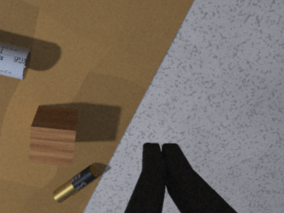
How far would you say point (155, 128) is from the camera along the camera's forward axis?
295 mm

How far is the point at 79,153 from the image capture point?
0.296 metres

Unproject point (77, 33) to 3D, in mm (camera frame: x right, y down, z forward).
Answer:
(-54, -61, 239)

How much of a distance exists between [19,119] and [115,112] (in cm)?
9.1

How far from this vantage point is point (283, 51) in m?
0.276

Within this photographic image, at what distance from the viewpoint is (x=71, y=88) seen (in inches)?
10.28

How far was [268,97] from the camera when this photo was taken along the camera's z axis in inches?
11.71

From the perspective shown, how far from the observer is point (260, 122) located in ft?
1.017

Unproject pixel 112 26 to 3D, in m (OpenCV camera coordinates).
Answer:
(-0.025, -0.067, 0.240)

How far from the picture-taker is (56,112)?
26.0cm

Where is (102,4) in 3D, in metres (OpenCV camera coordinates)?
(-0.032, -0.083, 0.231)

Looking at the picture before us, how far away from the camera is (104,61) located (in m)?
0.254

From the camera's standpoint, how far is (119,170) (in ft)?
1.029
